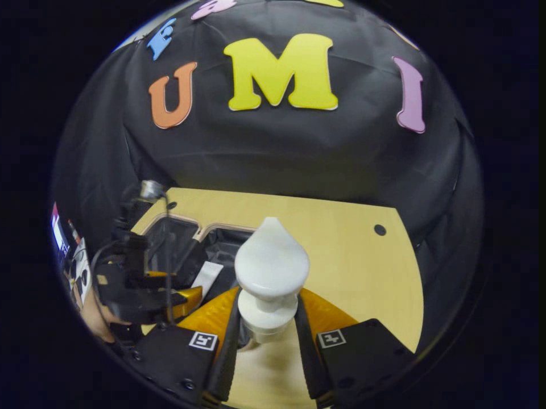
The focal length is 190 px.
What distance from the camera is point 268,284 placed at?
7.0 cm

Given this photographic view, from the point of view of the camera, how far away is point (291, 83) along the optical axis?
47.2 centimetres

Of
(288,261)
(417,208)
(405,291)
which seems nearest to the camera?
(288,261)

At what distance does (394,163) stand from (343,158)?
20.2cm

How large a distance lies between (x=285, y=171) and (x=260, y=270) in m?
0.65

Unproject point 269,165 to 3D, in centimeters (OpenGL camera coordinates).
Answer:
(-1.2, 17.2, -69.5)

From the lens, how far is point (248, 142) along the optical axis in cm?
64.6

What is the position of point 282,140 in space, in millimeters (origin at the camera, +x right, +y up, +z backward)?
(35, 256, -615)

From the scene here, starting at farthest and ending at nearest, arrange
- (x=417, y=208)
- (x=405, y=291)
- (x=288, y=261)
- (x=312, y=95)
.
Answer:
(x=417, y=208), (x=312, y=95), (x=405, y=291), (x=288, y=261)

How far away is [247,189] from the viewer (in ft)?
2.64

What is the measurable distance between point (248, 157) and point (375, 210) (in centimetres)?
52.6

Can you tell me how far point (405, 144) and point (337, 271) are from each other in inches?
21.03

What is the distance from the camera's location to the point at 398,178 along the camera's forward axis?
23.17 inches

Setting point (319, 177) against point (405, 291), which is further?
point (319, 177)

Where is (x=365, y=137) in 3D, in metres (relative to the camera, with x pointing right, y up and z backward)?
(0.309, 0.261, -0.530)

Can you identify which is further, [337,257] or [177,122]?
[177,122]

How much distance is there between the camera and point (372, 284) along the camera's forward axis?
37.7 centimetres

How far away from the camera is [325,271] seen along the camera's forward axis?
1.414ft

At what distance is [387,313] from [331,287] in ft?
0.55

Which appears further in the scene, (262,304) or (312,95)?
(312,95)

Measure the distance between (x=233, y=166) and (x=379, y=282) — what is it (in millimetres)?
688

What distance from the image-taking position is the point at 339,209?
24.69 inches

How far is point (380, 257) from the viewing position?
0.44m
